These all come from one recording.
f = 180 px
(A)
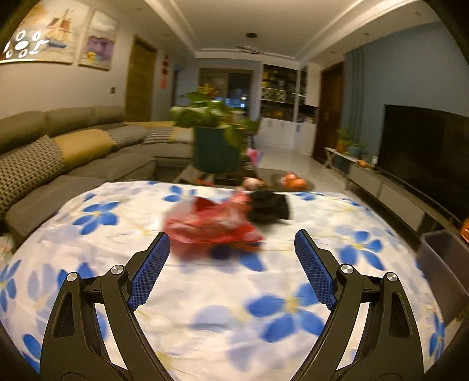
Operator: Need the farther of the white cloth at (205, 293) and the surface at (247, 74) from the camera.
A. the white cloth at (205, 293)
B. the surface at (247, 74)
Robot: B
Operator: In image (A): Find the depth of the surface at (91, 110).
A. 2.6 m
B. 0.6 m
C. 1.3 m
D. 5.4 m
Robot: C
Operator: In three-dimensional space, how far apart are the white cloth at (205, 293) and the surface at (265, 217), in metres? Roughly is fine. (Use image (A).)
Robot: 0.2 m
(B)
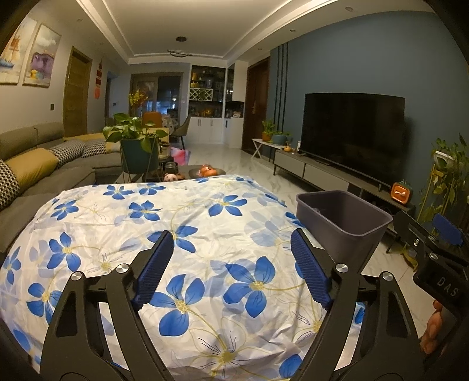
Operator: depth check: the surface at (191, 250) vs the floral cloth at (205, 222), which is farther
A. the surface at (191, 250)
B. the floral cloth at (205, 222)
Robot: B
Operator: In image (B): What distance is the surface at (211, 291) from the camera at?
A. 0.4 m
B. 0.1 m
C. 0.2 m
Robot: C
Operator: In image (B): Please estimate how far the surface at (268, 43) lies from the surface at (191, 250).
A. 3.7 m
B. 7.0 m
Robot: A
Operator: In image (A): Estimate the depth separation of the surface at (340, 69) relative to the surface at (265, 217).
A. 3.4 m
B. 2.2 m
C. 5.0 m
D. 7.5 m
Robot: B
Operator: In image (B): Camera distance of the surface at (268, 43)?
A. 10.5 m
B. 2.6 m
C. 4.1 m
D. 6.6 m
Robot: B
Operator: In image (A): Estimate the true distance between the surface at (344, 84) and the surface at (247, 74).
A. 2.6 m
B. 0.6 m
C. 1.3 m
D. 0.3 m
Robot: A
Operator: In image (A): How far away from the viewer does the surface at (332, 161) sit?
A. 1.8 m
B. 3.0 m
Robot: B
